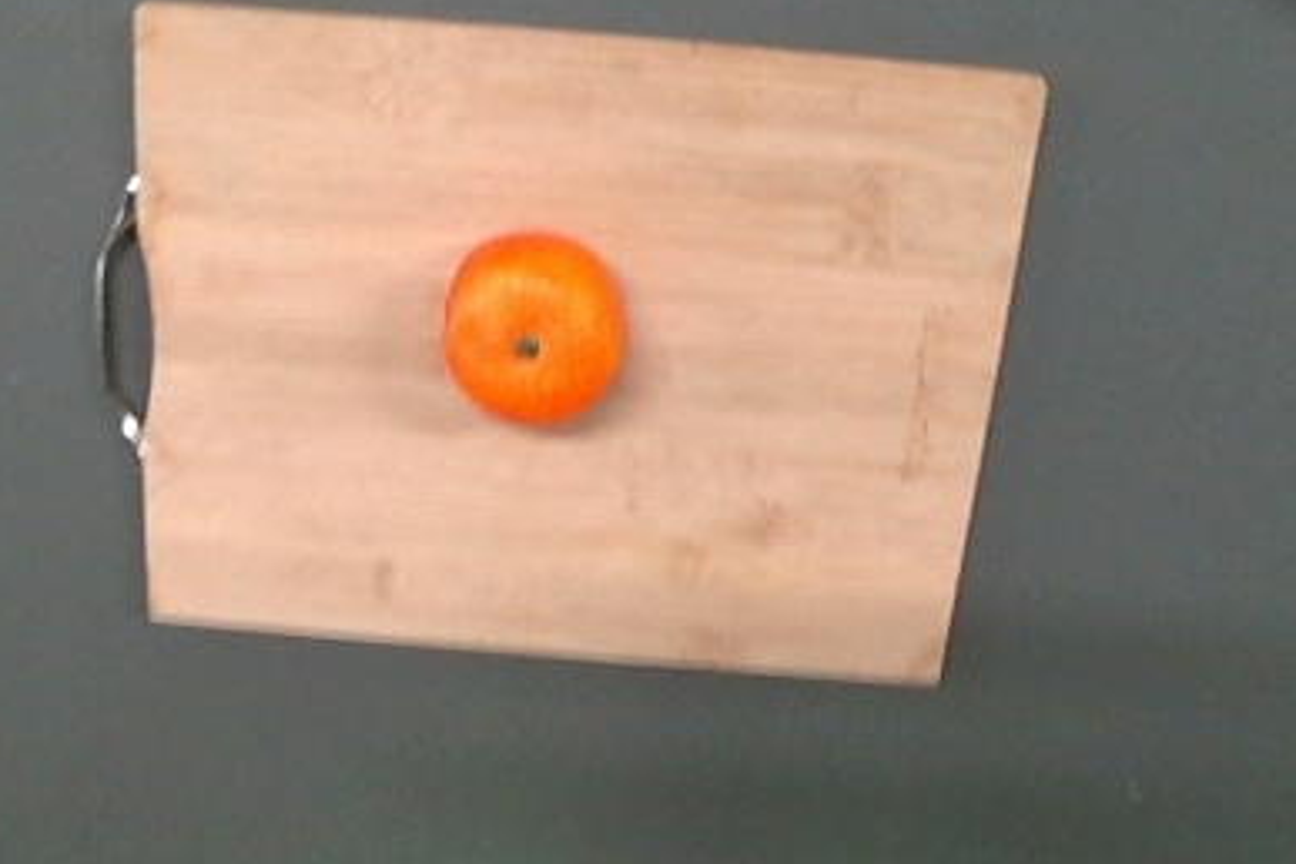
need width of the orange at (534, 336) Answer: Probably around 6.1 cm.
Compute the depth of the orange at (534, 336) in camera coordinates. Answer: 44.2 cm from the camera.
